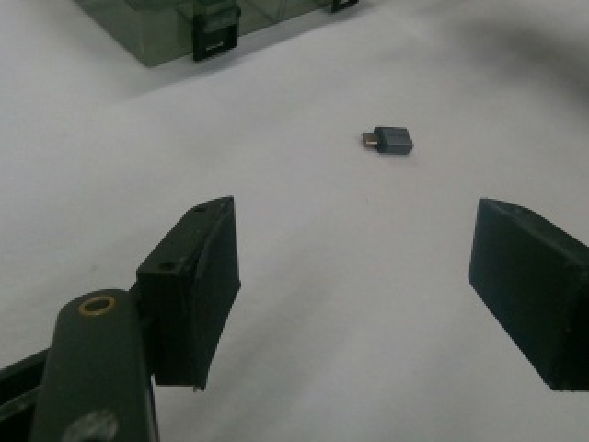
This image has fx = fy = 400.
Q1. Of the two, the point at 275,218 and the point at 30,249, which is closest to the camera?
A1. point at 30,249

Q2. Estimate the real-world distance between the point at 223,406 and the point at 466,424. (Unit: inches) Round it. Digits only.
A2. 3

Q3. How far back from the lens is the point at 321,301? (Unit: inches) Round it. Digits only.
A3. 6

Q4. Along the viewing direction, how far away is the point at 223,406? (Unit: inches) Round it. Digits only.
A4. 5

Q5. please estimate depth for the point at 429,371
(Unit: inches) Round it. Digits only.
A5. 6

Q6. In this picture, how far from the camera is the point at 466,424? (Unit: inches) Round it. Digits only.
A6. 6

